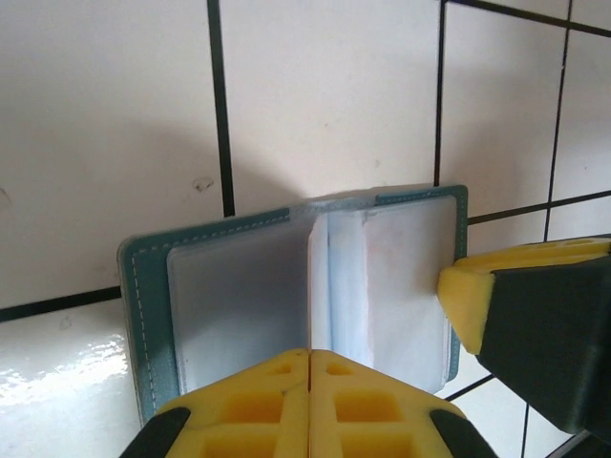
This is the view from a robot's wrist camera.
What depth does the camera see the surface at (482,426) at?
a: 10.9 centimetres
b: 48.5 centimetres
c: 102.3 centimetres
d: 23.0 centimetres
d
Along the viewing direction, how far away is the surface at (473,102)?
a: 17.8 centimetres
b: 27.3 centimetres
a
Give the 3D distance separating the surface at (178,321) and the surface at (432,185).
a: 12.5 centimetres
b: 8.1 centimetres
c: 19.2 centimetres
d: 5.3 centimetres
a
Estimate the true distance between the surface at (482,426) and the surface at (565,341).
a: 38.4 centimetres
b: 23.3 centimetres
c: 8.6 centimetres
d: 14.1 centimetres
d
So how far away from us is the surface at (565,341) in this picture?
a: 25.2 centimetres
b: 12.0 centimetres
c: 52.7 centimetres
d: 5.7 centimetres
b
Along the viewing direction, how far away is the surface at (395,140)?
a: 8.4 centimetres
b: 4.5 centimetres
c: 29.7 centimetres
d: 15.8 centimetres
d
depth from camera for the surface at (432,185)
a: 17.4 centimetres
b: 9.1 centimetres
c: 63.2 centimetres
d: 33.1 centimetres
a
whether the surface at (178,321) is farther from the viewer than the surface at (496,322)
a: No
b: Yes
a
